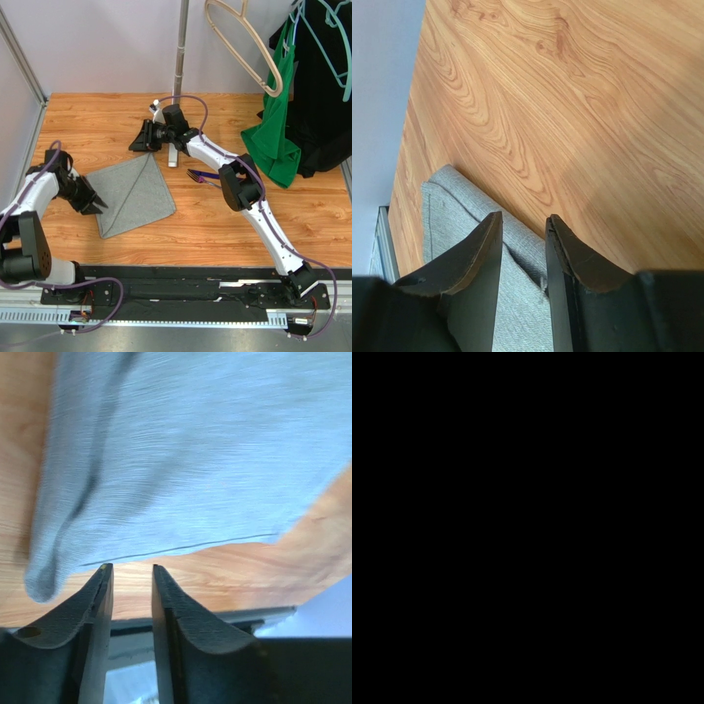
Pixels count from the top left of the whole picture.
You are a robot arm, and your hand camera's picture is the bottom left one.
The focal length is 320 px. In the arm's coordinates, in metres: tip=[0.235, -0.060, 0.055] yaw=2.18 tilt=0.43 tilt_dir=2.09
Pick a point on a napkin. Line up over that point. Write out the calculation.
Napkin: at (198, 455)
Going straight down, the gripper lands at: (95, 499)
Error right in the image ≈ 0.064 m
Error up in the image ≈ 0.011 m
Image right, in the arm's axes = (cos(yaw), sin(yaw)) = (cos(2.18), sin(2.18)) = (-0.572, 0.820)
Image up, in the arm's axes = (-sin(yaw), cos(yaw)) = (-0.820, -0.572)
Move = error right · image right + error up · image up = 0.064 · (-0.572, 0.820) + 0.011 · (-0.820, -0.572) = (-0.046, 0.046) m
Target = tip + move = (0.235, -0.060) + (-0.046, 0.046) = (0.189, -0.014) m
Distance to move = √((-0.046)² + 0.046²) = 0.065 m
Lined up to begin with (within 0.02 m)? 0.065 ≥ 0.02, so no
